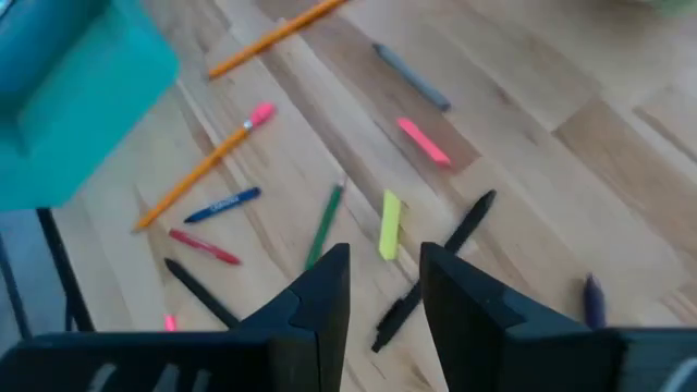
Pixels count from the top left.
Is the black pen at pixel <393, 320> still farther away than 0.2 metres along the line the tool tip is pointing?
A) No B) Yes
A)
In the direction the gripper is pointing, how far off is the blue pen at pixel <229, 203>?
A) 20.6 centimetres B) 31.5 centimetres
A)
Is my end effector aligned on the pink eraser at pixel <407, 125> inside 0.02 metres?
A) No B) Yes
A)
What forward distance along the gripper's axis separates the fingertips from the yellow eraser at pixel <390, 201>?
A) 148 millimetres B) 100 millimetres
A)
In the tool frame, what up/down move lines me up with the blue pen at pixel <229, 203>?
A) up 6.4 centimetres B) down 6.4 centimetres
B)
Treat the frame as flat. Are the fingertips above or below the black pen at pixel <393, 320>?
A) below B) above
B)
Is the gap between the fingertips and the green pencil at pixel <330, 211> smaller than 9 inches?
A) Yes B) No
A)
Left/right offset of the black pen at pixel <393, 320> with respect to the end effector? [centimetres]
right 1.7 centimetres
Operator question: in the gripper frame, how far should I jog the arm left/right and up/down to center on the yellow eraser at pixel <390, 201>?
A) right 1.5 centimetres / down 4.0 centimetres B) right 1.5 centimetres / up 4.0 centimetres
A)
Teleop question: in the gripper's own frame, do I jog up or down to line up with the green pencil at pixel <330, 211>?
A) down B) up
A)
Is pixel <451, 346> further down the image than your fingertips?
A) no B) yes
B)
